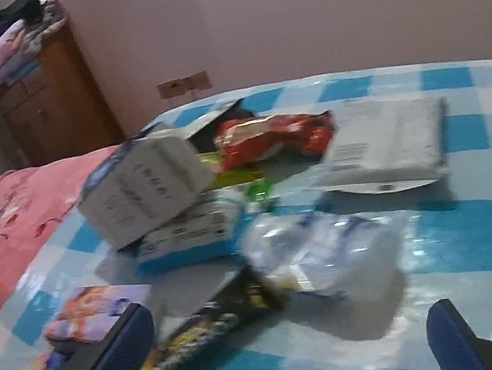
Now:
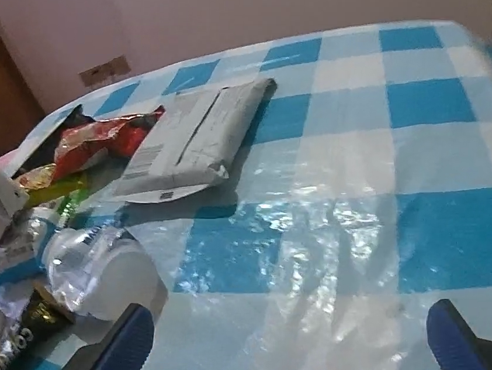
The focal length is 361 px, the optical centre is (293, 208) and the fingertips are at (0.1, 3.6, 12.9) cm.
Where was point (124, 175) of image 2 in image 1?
[324, 168]
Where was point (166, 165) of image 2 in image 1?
[380, 160]
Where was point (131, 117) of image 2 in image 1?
[306, 116]
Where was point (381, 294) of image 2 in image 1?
out of view
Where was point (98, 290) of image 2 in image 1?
[362, 266]
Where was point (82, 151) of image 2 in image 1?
[263, 141]
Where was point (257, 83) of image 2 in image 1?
[437, 99]
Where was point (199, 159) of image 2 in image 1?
[417, 157]
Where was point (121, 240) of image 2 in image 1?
[365, 223]
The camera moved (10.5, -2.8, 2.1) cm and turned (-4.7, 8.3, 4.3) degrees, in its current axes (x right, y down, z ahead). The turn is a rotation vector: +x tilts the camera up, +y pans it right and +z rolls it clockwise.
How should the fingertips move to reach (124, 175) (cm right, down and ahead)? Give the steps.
Same point in image 1: (324, 168)
Lens distortion: too large to triangulate
Depth ≈ 23.6 cm
Right of the camera ≈ -12.0 cm
Down from the camera ≈ -2.3 cm
Offset = (right, down, depth) − fingertips = (-12.0, -2.3, 23.6) − (0.1, 3.6, 12.9) = (-12.1, -5.9, 10.7) cm
Between the fingers? no
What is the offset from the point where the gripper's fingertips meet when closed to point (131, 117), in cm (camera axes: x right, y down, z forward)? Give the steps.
Same point in image 1: (306, 116)
Lens distortion: too large to triangulate
Depth ≈ 29.3 cm
Right of the camera ≈ -14.5 cm
Down from the camera ≈ -8.2 cm
Offset = (right, down, depth) − fingertips = (-14.5, -8.2, 29.3) − (0.1, 3.6, 12.9) = (-14.6, -11.8, 16.4) cm
Between the fingers? no
